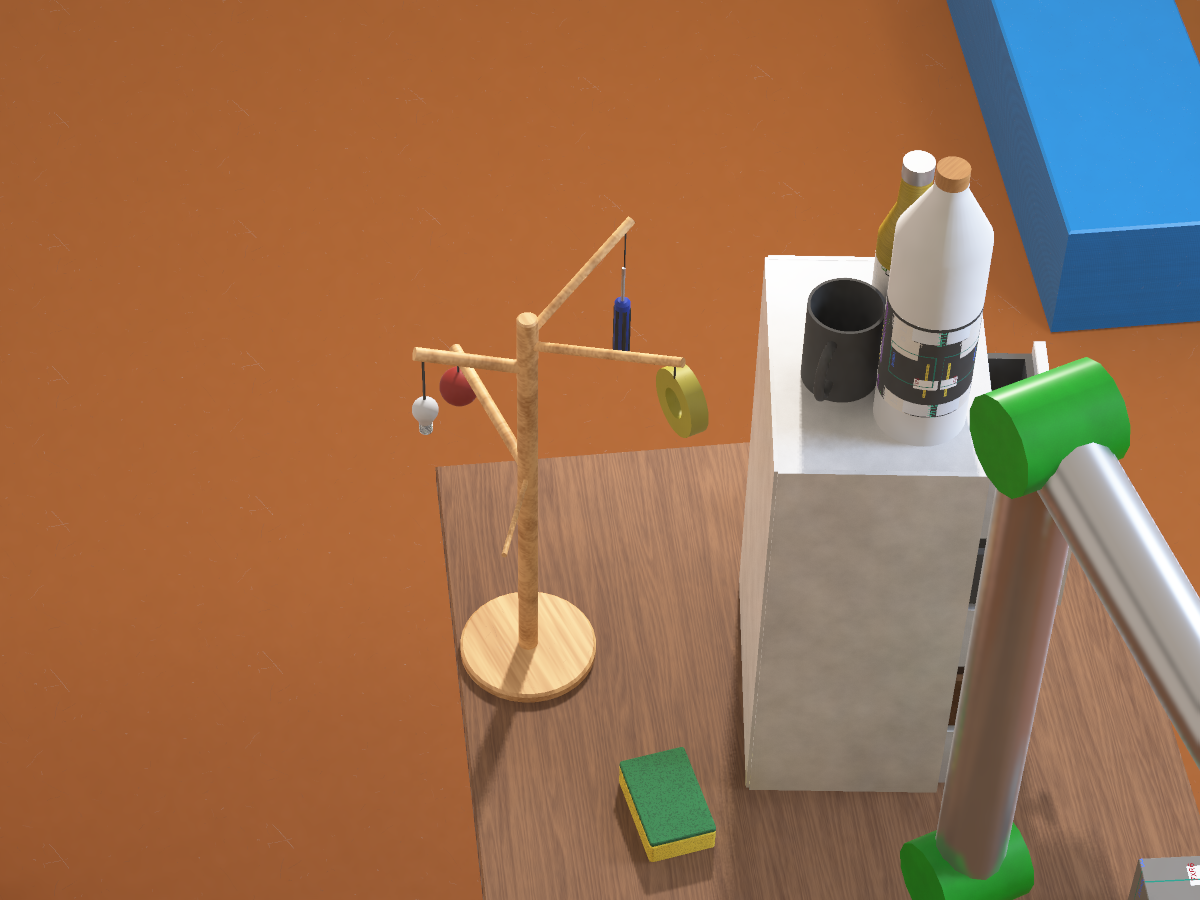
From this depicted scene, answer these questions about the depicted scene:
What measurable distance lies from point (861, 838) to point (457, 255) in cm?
189.6

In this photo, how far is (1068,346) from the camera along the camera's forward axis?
4621 mm

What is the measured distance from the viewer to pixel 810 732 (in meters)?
3.021

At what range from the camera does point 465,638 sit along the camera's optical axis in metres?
3.209

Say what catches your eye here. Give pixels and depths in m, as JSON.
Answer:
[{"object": "bulb", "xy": [425, 414], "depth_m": 2.896}]

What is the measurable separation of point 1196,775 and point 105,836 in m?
1.497

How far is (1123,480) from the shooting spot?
91.80 inches

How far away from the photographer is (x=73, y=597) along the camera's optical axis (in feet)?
13.929

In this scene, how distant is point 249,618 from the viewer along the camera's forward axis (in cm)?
422.5

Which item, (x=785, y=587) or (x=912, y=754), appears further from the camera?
(x=912, y=754)

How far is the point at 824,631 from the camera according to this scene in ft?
9.512

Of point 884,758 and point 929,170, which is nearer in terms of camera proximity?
point 929,170

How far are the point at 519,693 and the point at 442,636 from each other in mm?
1058

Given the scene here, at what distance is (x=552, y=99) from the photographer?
4.999 m

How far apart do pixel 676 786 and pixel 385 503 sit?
1.407 m

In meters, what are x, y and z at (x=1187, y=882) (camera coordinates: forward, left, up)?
(2.934, -0.587, -0.432)

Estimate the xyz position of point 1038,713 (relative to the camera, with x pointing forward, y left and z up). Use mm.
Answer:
(3170, -473, -284)

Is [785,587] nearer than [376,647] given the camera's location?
Yes
